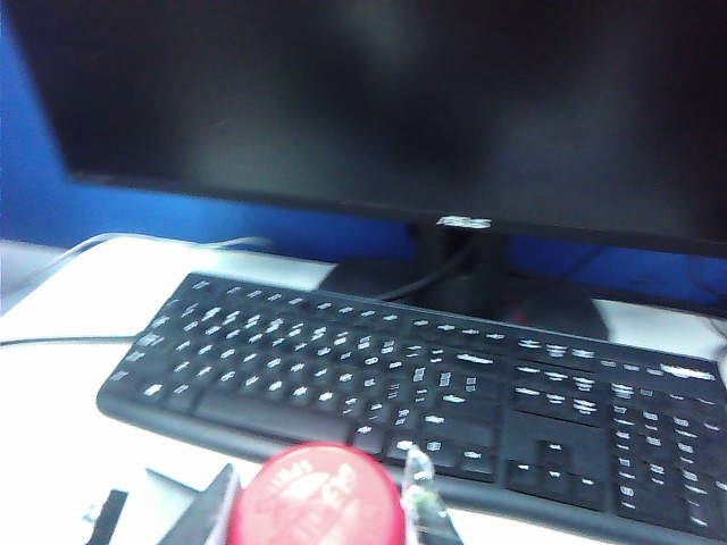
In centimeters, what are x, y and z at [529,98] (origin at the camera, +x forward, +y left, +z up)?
(29.1, -9.0, 9.7)

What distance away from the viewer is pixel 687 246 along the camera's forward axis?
1.081 feet

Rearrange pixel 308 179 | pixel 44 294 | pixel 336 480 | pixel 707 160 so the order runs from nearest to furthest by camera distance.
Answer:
pixel 336 480 → pixel 707 160 → pixel 308 179 → pixel 44 294

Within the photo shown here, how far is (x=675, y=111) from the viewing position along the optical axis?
0.922 ft

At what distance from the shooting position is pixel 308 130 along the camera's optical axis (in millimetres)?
331

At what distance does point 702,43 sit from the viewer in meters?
0.259

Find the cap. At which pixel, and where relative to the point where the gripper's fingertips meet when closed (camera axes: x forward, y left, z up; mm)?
(314, 495), offset (-9, 0, 0)

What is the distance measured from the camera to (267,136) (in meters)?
0.340

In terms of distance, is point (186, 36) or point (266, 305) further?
point (266, 305)

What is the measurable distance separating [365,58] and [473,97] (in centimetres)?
6.6

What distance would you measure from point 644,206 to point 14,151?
0.607m

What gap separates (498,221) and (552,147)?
2.34 inches

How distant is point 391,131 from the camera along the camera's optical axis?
1.048ft

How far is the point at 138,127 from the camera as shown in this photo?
0.357 m

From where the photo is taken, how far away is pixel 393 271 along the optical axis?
50.7 cm

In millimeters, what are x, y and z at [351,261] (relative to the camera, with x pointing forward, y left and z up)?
(522, 19, 9)

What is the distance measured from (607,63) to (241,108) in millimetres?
215

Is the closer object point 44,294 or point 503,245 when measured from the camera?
point 503,245
